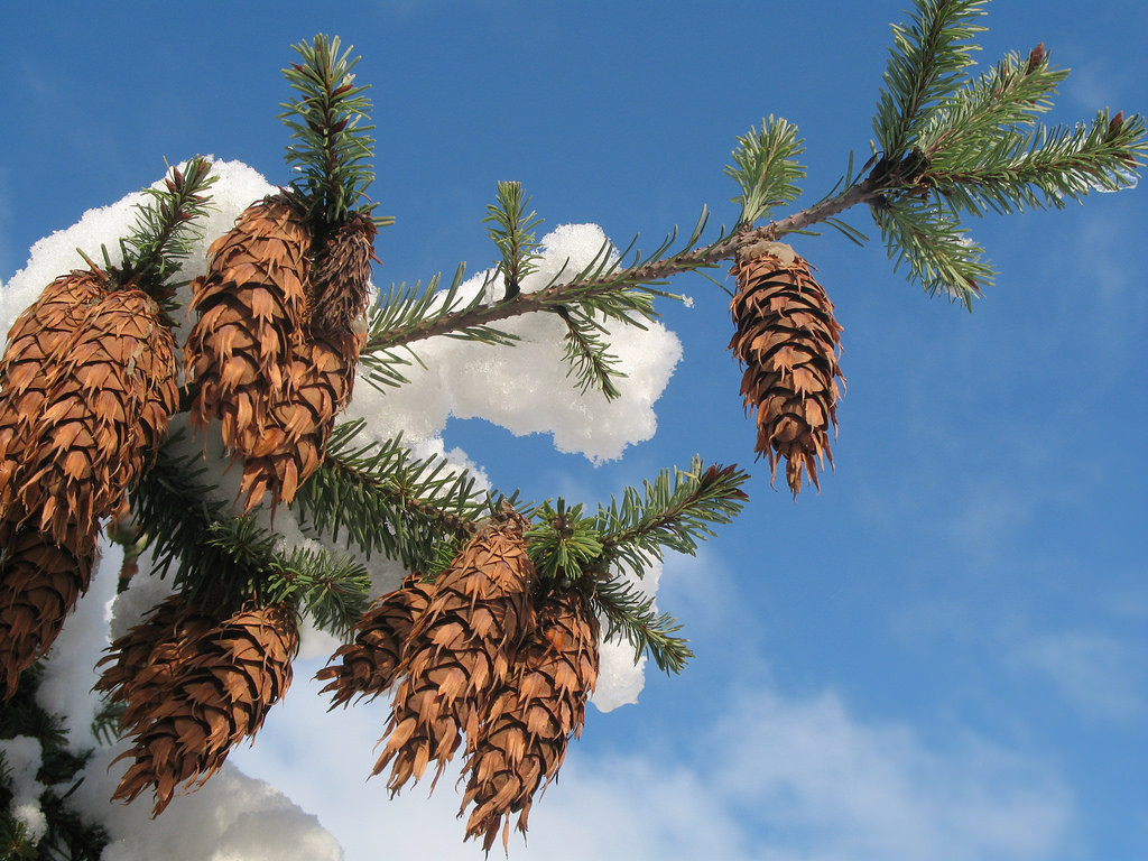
**Question:** Give the depth of the small pine cone seen at (461, 651) relative to the camera. Report lengths in metres. Return JSON.
**Answer:** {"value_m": 0.278}

**Question:** Teleop here, how wide is the cluster of pine cones seen at (478, 674) so I can set the jaws in metres? Return JSON.
**Answer:** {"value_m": 0.077}

**Question:** Is the breadth of the spruce sprig seen at (388, 498) smaller than 0.05 meters? Return JSON.
**Answer:** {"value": true}

**Question:** Along its longest axis, how long is the small pine cone seen at (461, 651) in metres? Return JSON.
**Answer:** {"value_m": 0.072}

